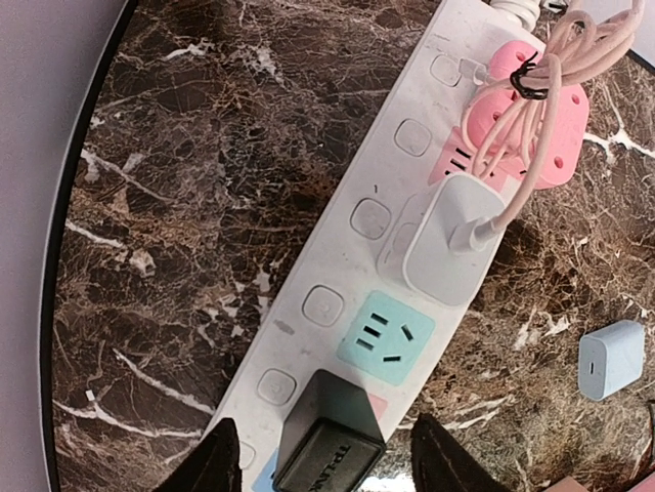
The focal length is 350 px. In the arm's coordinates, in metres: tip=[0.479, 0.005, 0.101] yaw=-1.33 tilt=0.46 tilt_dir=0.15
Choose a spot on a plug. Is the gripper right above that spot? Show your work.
Plug: pixel (328, 437)
Spot straight below the gripper: (326, 424)
Error right in the image ≈ 0.001 m
Error up in the image ≈ -0.003 m
Image right, in the arm's axes = (cos(yaw), sin(yaw)) = (cos(-1.33), sin(-1.33)) = (0.238, -0.971)
Image up, in the arm's axes = (-sin(yaw), cos(yaw)) = (0.971, 0.238)
Move = error right × image right + error up × image up = 0.001 × (0.238, -0.971) + (-0.003) × (0.971, 0.238) = (-0.003, -0.002) m
New position = tip + move = (0.479, 0.005) + (-0.003, -0.002) = (0.476, 0.003) m
Length of the move = √((-0.003)² + (-0.002)²) = 0.004 m
Lined up (within 0.02 m)? 0.004 < 0.02, so yes
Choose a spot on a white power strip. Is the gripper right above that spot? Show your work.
White power strip: pixel (343, 257)
Spot straight below the gripper: (326, 424)
Error right in the image ≈ 0.011 m
Error up in the image ≈ 0.052 m
Image right, in the arm's axes = (cos(yaw), sin(yaw)) = (cos(-1.33), sin(-1.33)) = (0.238, -0.971)
Image up, in the arm's axes = (-sin(yaw), cos(yaw)) = (0.971, 0.238)
Move = error right × image right + error up × image up = 0.011 × (0.238, -0.971) + 0.052 × (0.971, 0.238) = (0.053, 0.002) m
New position = tip + move = (0.479, 0.005) + (0.053, 0.002) = (0.532, 0.007) m
Length of the move = √(0.053² + 0.002²) = 0.053 m
Lined up (within 0.02 m)? 0.053 ≥ 0.02, so no
